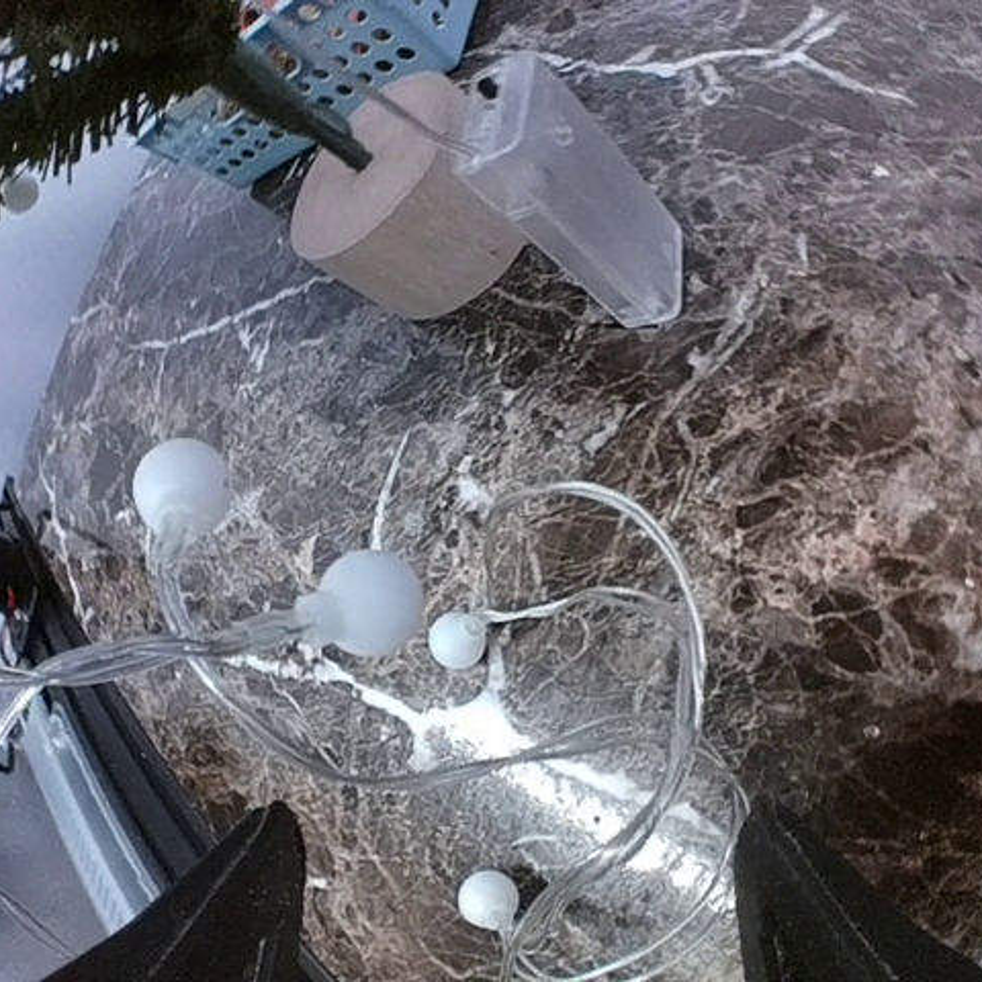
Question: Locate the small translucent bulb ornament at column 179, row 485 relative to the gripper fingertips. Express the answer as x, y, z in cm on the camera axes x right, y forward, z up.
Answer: (-4.9, 0.0, 5.3)

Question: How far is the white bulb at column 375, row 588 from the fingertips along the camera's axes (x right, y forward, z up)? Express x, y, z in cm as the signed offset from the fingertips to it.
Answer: (-2.0, 0.3, 3.9)

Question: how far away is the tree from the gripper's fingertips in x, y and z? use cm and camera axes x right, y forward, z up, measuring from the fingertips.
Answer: (-10.1, 2.4, 14.7)

